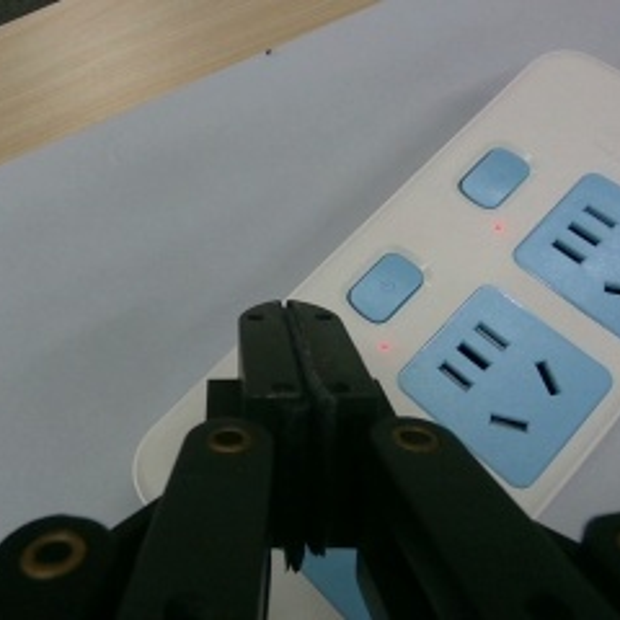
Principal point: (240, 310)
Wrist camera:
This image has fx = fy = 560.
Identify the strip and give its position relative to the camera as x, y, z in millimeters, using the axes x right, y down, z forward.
(86, -36, 139)

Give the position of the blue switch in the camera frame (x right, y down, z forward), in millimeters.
(34, -6, 133)

